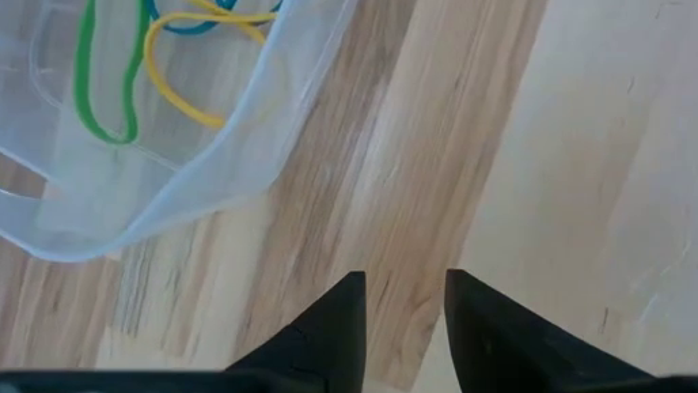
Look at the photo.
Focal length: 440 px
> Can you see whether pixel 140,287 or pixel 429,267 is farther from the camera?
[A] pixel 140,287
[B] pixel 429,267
A
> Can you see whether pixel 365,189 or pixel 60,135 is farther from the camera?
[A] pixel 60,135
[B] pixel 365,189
A
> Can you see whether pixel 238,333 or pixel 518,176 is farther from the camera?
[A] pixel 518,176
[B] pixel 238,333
B
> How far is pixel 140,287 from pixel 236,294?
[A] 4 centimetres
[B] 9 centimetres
A
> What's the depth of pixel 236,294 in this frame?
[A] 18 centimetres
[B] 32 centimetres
A
